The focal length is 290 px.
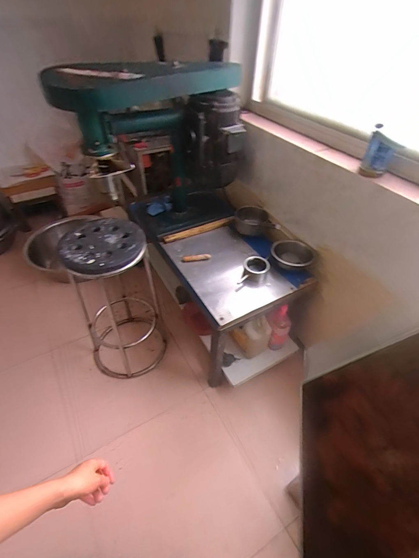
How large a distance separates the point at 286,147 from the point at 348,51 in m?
0.53

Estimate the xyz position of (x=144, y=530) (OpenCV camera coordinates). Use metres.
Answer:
(-0.244, 0.949, 1.096)

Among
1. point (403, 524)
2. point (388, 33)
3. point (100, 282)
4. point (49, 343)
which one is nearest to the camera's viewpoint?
point (403, 524)

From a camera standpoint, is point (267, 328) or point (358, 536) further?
point (267, 328)

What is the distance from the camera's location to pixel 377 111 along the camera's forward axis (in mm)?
1345

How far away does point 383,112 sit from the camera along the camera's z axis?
1.34 m

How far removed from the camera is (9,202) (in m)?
2.11

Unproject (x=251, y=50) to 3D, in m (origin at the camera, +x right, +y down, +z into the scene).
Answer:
(0.169, -0.927, 1.180)

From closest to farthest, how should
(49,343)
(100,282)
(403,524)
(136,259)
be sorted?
(403,524), (136,259), (49,343), (100,282)

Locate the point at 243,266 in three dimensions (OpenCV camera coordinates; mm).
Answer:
(149, -54, 1260)

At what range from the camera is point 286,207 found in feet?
4.34

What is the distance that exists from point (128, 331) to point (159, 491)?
0.81 metres

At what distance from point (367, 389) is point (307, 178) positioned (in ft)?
2.96

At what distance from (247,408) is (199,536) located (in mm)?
497

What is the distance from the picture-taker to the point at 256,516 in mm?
1117

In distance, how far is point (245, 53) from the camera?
1.18m

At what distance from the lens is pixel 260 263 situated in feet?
4.07

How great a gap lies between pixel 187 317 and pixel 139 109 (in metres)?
1.01

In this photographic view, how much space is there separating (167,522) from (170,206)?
1.36 meters

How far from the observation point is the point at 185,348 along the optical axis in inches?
59.46

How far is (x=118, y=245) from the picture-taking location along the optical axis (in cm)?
106.2

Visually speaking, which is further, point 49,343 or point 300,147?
point 49,343
